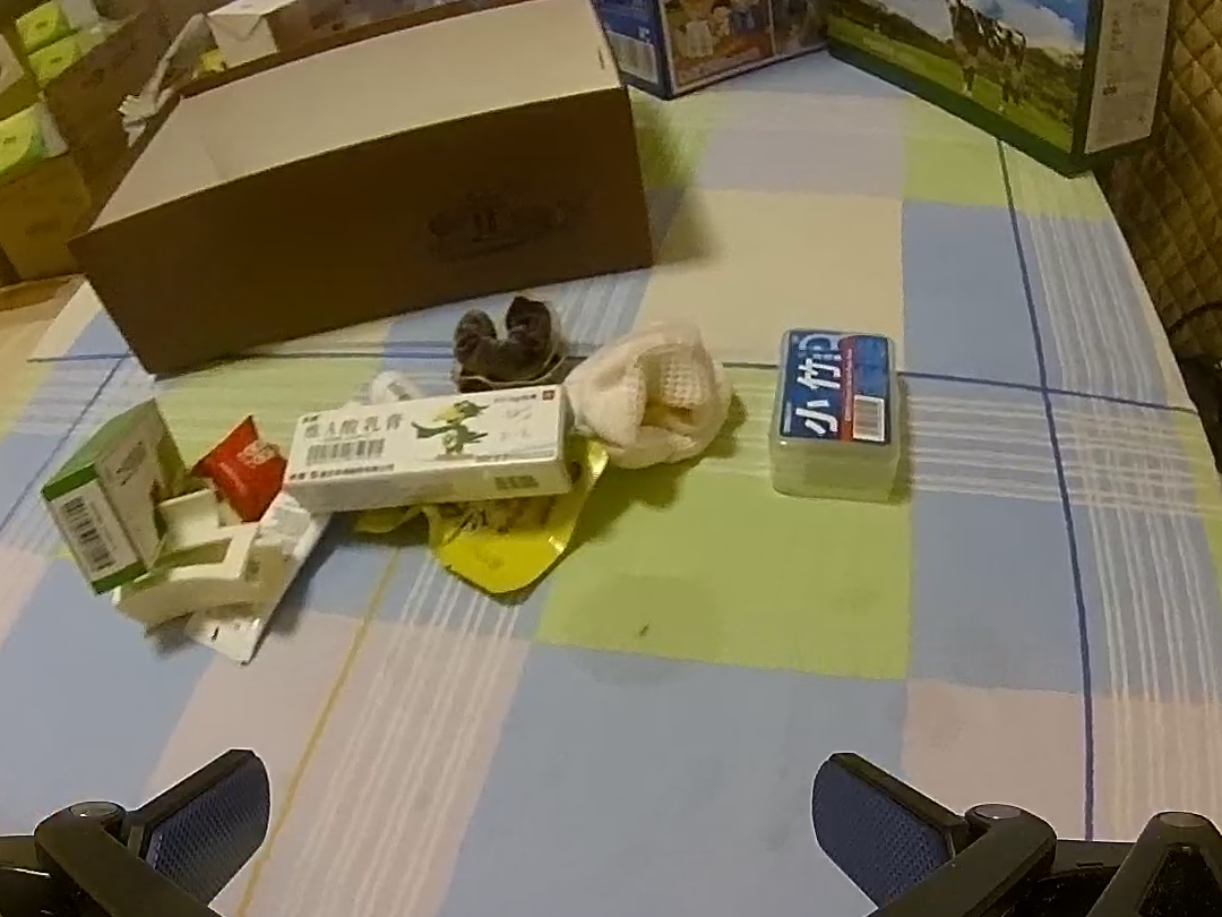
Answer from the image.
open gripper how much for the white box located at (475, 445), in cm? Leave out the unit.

4.5

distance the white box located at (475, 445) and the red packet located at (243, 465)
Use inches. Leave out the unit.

5.4

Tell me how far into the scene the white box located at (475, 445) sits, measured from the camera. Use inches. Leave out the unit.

13.5

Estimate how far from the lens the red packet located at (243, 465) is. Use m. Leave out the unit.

0.404

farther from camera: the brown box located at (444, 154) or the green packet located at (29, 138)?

green packet

